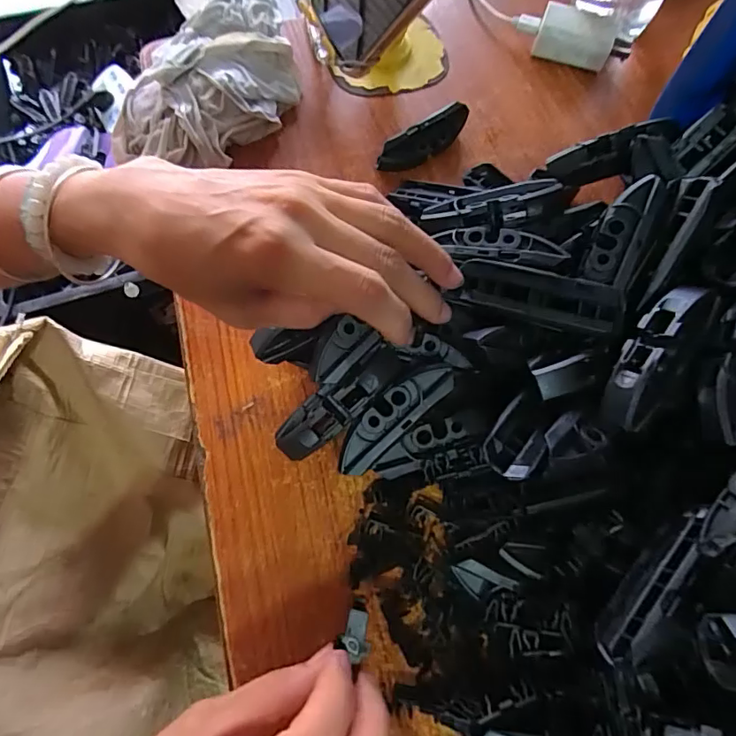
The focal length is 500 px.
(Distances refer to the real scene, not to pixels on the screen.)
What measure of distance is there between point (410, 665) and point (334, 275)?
172 mm

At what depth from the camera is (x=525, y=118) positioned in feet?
1.127

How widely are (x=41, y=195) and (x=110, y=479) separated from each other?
318 mm

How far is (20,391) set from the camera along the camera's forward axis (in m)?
0.406

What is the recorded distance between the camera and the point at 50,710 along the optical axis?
0.385 m

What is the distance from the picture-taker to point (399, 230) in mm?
208

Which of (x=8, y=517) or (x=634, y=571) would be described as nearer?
(x=634, y=571)

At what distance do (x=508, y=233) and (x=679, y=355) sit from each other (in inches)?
3.60

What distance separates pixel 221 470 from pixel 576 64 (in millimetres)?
380

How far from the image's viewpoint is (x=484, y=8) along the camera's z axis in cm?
38.1

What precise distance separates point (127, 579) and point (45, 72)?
2.817 ft

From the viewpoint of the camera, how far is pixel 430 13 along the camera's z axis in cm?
37.8

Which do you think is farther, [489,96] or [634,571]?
[489,96]

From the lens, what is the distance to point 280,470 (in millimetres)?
259

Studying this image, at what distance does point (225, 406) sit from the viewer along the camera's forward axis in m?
0.268

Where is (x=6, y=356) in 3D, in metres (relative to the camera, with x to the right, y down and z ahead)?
(-0.271, -0.009, 0.364)

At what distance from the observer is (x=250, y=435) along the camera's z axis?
10.38 inches

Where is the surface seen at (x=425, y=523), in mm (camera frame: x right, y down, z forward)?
(27, 73, 251)

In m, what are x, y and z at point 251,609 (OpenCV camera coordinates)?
(-0.053, 0.108, 0.236)

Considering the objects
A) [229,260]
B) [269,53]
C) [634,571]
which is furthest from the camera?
[269,53]

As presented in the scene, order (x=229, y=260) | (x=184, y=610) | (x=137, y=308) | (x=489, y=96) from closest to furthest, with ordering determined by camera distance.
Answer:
(x=229, y=260)
(x=489, y=96)
(x=184, y=610)
(x=137, y=308)

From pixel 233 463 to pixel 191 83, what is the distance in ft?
0.789

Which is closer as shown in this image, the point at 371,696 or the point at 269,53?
the point at 371,696
